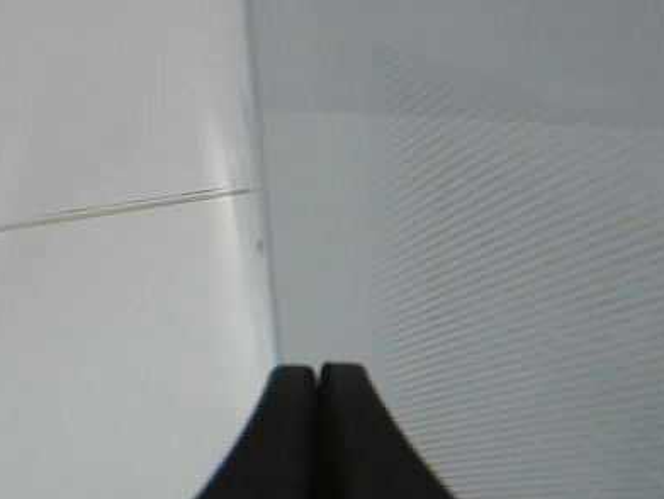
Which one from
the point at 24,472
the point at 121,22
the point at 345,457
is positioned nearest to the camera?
the point at 345,457

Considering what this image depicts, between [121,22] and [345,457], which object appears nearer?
[345,457]

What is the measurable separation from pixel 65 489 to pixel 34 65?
0.42 m

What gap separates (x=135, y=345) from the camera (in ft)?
1.30

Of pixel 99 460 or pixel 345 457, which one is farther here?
pixel 99 460

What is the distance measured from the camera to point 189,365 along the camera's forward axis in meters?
0.38

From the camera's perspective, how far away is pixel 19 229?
18.90 inches

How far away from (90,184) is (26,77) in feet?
0.58

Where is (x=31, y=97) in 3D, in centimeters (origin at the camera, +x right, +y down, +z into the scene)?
(-22.1, -11.2, 60.8)

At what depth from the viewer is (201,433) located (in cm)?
35.3

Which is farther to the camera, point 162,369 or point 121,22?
point 121,22

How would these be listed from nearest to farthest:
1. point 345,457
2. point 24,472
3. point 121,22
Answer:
point 345,457
point 24,472
point 121,22

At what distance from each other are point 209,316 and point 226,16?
365mm

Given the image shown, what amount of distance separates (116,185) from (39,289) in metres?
0.10

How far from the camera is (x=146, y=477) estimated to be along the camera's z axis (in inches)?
13.33

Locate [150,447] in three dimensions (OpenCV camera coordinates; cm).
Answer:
(-7.5, 8.2, 35.1)

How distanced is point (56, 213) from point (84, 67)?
196 millimetres

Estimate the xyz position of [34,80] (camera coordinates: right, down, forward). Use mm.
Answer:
(-226, -129, 630)

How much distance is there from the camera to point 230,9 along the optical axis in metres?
0.70

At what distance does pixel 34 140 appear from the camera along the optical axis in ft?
1.83

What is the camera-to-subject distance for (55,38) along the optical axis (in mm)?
689

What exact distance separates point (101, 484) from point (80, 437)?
0.03m

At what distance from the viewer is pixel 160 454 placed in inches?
13.66
